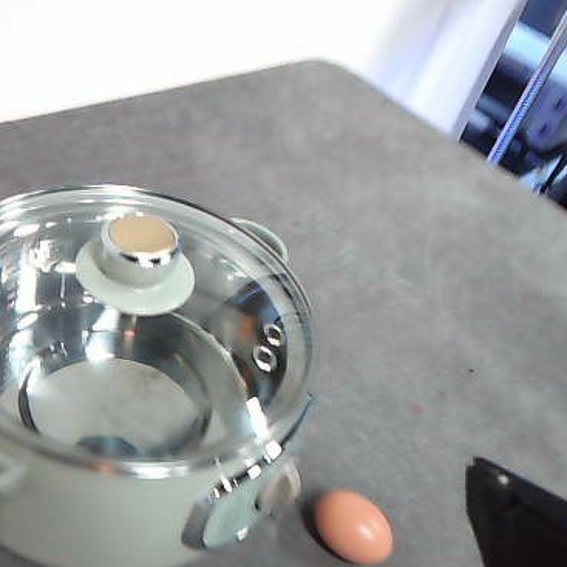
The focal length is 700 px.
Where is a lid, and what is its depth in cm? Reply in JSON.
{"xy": [130, 308], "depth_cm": 39.7}
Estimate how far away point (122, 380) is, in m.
0.538
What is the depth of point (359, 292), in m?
0.712
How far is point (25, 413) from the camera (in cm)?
48.3
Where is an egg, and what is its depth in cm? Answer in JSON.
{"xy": [353, 527], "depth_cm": 48.7}
